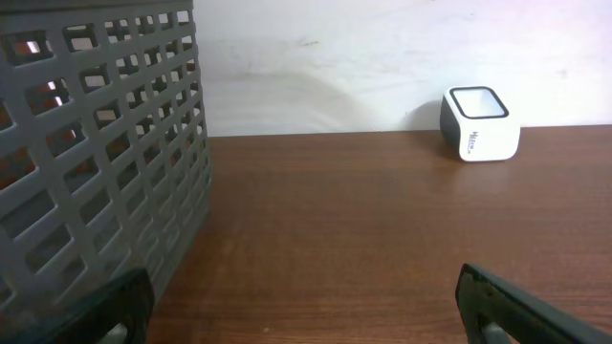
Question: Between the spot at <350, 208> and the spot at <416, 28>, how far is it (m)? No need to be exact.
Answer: The distance separating the spot at <416, 28> and the spot at <350, 208> is roughly 0.34m.

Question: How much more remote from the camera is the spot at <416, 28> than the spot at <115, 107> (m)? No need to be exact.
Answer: Relative to the camera, the spot at <416, 28> is deeper than the spot at <115, 107> by 0.32m.

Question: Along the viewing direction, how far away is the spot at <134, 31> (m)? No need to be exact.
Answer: From where the picture was taken, the spot at <134, 31> is about 0.22m away.

